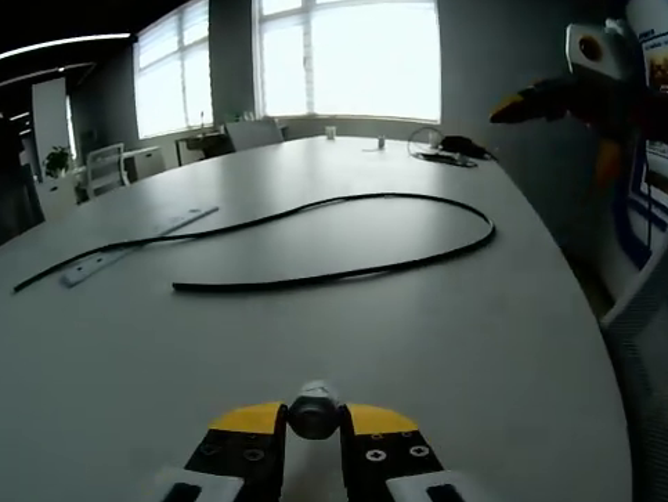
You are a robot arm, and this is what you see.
The range from the camera to point x=192, y=57 is 112.6 in.
The distance from the camera to point x=186, y=221 comes out to 17.1 in.
Between point x=259, y=400 and point x=303, y=62, the lens is nearest to point x=259, y=400.
In the comparison between point x=169, y=410 and point x=104, y=176, the closer to the camera is point x=169, y=410.
Along the camera's viewing axis, point x=356, y=318 is 9.1 in out.
The distance separating point x=303, y=62 and point x=192, y=57 is roughly 69.6 in.
